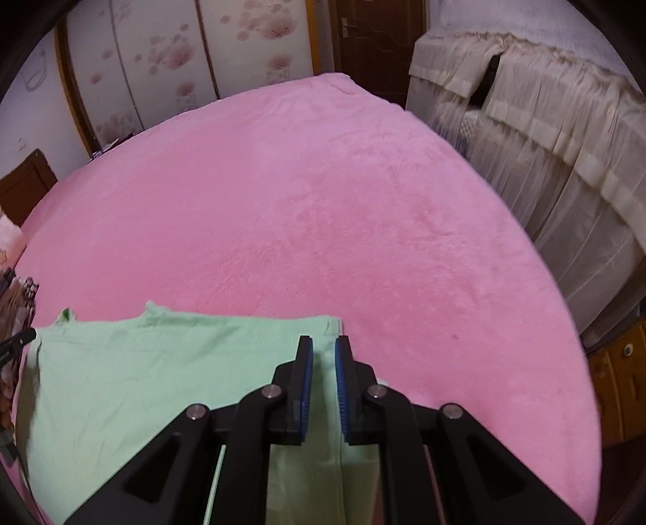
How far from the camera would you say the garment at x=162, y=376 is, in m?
0.131 m
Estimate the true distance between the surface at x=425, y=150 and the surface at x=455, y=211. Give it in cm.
11.0 cm
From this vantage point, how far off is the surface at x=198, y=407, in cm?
6.3 cm
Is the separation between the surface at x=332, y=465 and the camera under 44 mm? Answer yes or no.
no
